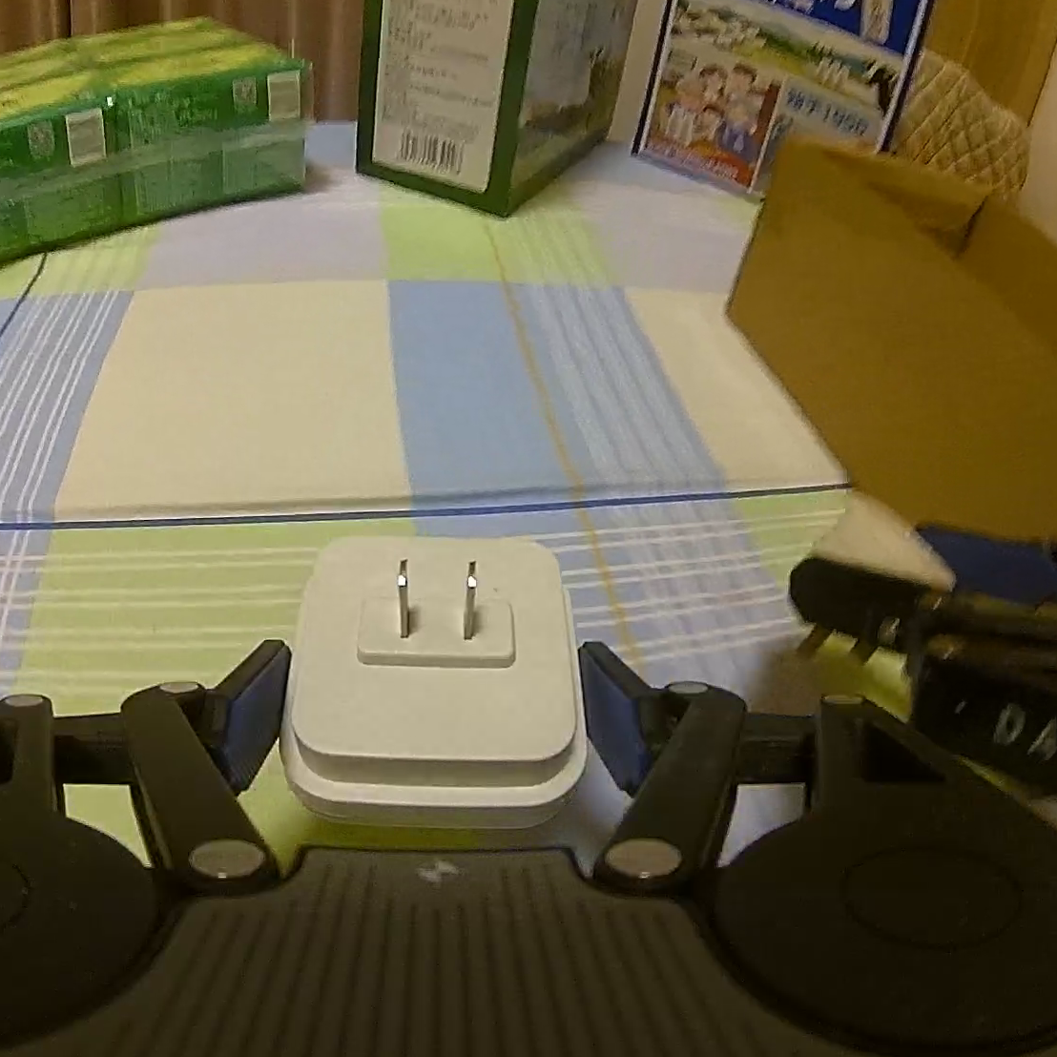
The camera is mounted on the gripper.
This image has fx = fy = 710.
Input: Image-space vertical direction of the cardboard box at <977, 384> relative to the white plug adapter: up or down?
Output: up
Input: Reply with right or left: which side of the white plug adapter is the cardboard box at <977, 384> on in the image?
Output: right
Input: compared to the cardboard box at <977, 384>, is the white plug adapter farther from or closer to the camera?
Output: closer
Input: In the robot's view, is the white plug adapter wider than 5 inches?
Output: No
